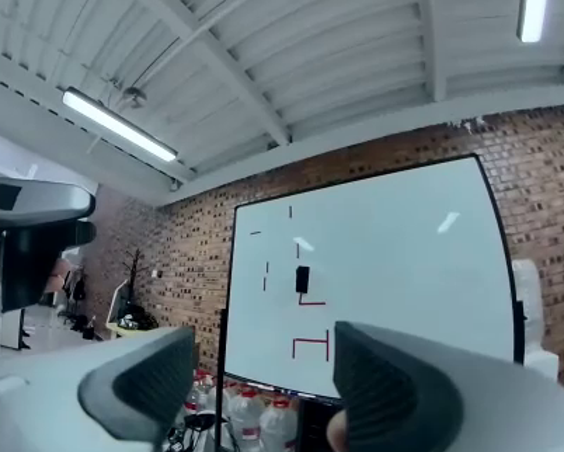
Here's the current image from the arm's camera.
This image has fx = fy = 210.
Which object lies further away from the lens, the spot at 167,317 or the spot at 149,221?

The spot at 149,221.

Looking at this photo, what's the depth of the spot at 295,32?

1.23 m.

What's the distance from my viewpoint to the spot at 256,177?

2.22 m.

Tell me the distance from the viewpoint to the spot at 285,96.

1.79 m.

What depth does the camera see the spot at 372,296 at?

0.73 m.

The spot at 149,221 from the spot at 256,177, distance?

2.11 m.

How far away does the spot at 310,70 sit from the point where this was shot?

1.54 m.

